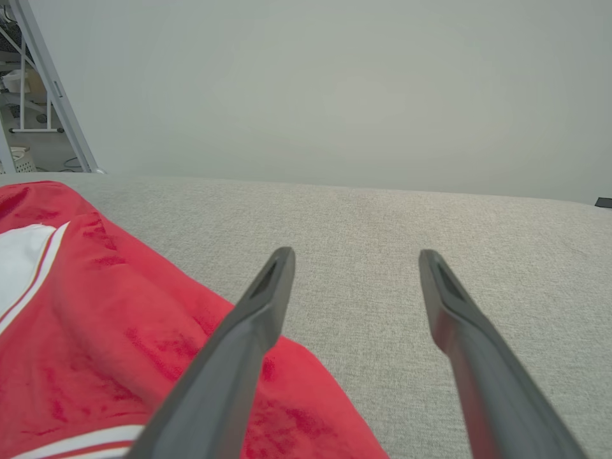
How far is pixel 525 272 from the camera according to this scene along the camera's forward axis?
25.6 centimetres

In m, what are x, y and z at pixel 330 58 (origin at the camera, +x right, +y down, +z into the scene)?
(0.042, -0.291, 0.526)

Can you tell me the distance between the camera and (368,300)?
9.43 inches

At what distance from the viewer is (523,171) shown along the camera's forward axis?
1.711ft

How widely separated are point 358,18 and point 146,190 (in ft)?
1.339

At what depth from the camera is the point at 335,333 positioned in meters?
0.218

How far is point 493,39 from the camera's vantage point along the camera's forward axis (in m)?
0.433

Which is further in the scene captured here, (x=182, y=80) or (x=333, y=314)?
(x=182, y=80)

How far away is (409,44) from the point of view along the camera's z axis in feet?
1.558

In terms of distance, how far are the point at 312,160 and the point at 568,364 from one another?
0.542 metres

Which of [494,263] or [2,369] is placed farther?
[494,263]

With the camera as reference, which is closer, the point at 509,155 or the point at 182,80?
the point at 509,155

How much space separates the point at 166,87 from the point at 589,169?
817mm

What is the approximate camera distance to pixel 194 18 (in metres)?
0.562

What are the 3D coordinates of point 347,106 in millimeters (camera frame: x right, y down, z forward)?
(77, -224, 561)

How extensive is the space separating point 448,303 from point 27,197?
1.304ft

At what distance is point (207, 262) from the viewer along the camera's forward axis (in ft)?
0.956
